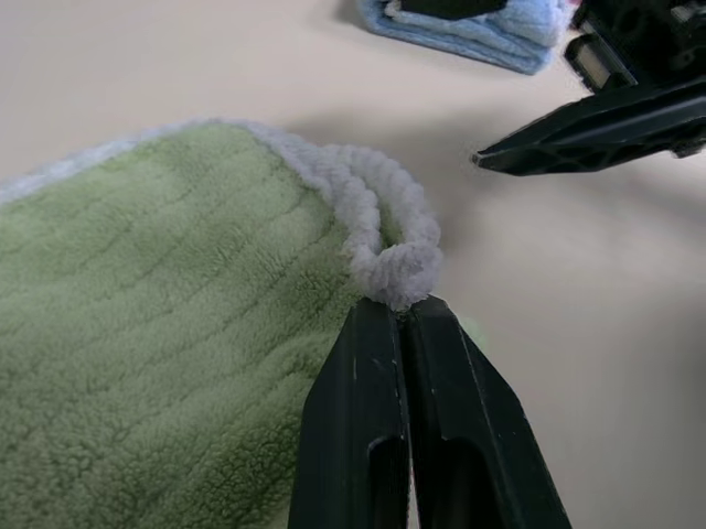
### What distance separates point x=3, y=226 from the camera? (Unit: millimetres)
117 mm from the camera.

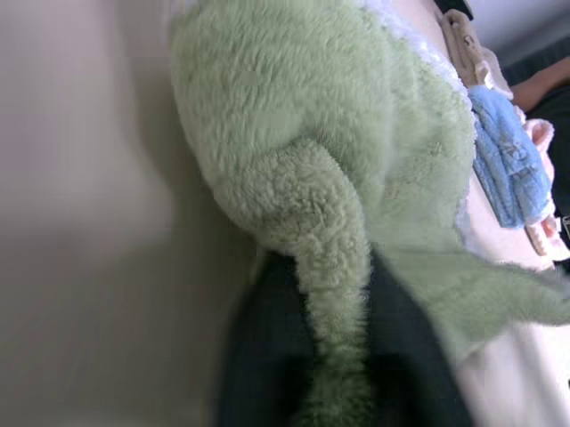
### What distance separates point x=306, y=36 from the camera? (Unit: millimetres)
73 mm from the camera.

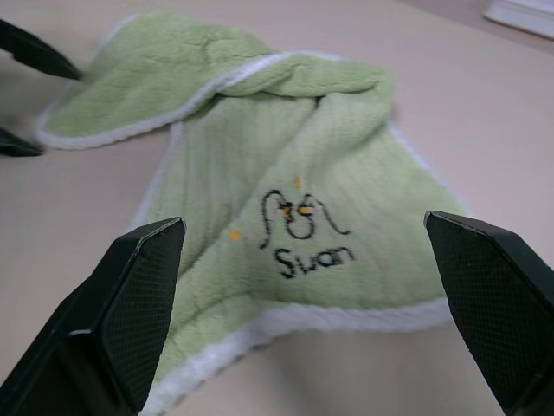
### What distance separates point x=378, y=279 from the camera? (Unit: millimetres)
161 mm from the camera.

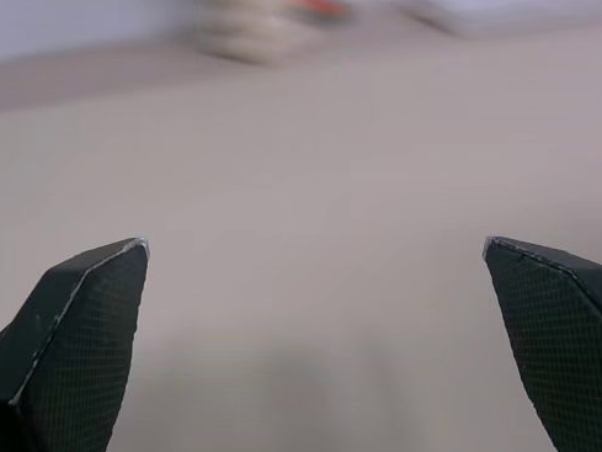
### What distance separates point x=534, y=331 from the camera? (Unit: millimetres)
87 mm from the camera.

